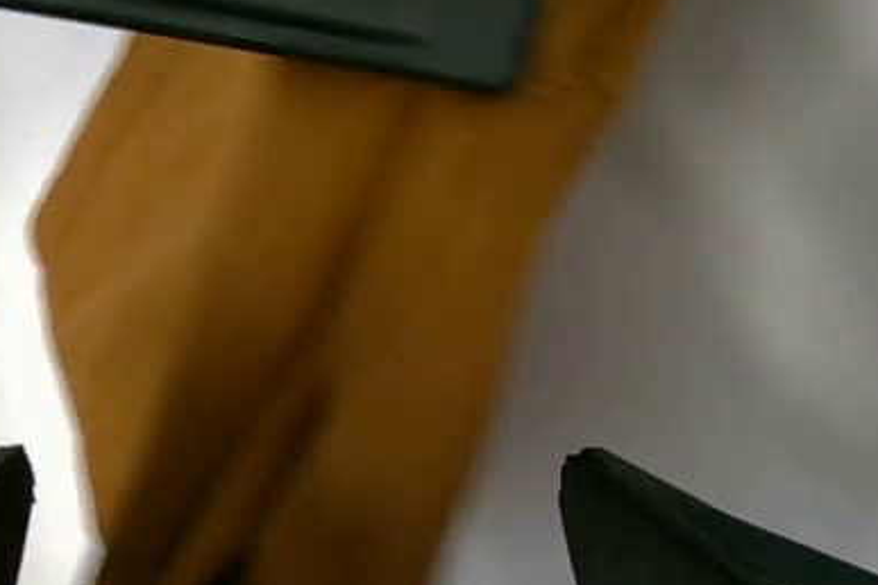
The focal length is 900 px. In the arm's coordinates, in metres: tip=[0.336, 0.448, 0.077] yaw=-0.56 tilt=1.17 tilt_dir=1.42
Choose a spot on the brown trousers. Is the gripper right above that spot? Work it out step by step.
Brown trousers: pixel (286, 248)
Where the gripper would land: (545, 467)
Offset right in the picture ≈ 0.027 m (measured parallel to the ground, though from here the point appears left of the landing spot)
Offset up in the picture ≈ 0.027 m
Picture right, in the arm's axes = (cos(yaw), sin(yaw)) = (cos(-0.56), sin(-0.56)) = (0.847, -0.531)
Picture up, in the arm's axes = (-sin(yaw), cos(yaw)) = (0.531, 0.847)
Move = offset right * picture right + offset up * picture up = 0.027 * (0.847, -0.531) + 0.027 * (0.531, 0.847) = (0.037, 0.009) m
New position = tip + move = (0.336, 0.448) + (0.037, 0.009) = (0.373, 0.457) m
Length of the move = sqrt(0.037^2 + 0.009^2) = 0.038 m
Lined up (within 0.02 m)? 0.038 >= 0.02, so no
